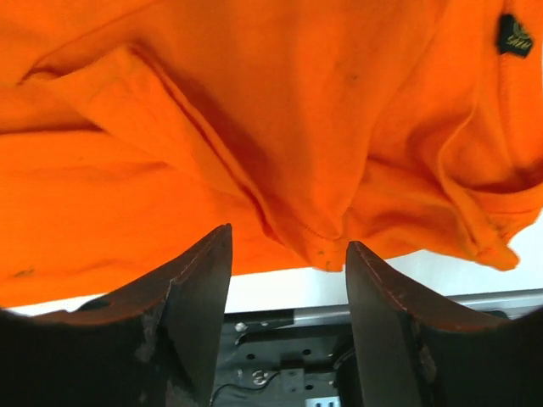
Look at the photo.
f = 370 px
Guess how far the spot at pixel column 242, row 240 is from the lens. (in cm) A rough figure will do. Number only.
23

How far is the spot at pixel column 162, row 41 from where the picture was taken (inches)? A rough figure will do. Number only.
7

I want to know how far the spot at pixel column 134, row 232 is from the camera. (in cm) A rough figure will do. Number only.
22

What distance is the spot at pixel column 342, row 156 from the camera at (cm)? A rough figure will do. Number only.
19

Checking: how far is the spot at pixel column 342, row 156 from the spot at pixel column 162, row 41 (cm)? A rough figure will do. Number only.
10

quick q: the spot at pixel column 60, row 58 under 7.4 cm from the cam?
No.

